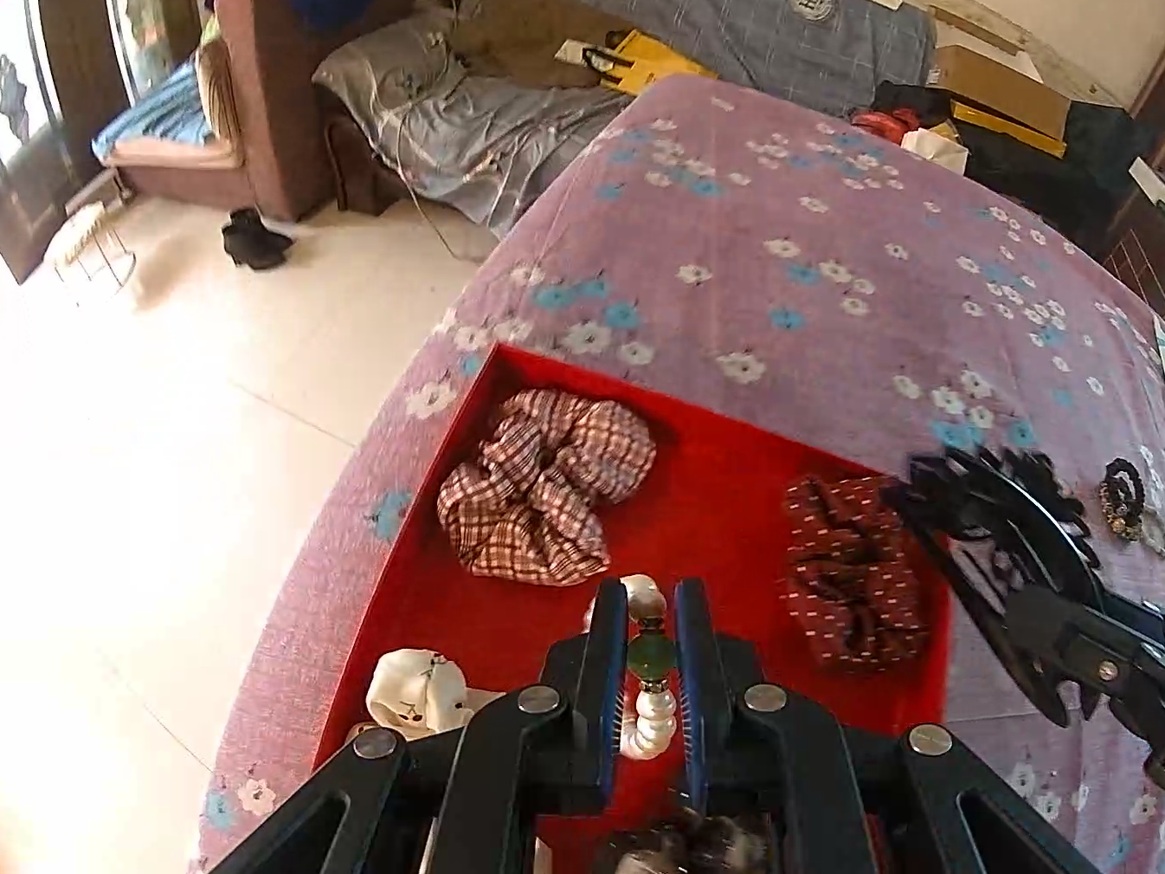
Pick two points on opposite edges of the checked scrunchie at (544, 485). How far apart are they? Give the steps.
Actual span ≈ 8.5 cm
Edge pixels: (501, 579), (581, 396)
Span in the image = √((581 − 501)² + (579 − 396)²) = 200 px
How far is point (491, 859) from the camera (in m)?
0.05
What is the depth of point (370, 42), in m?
1.00
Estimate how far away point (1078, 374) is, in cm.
38.0
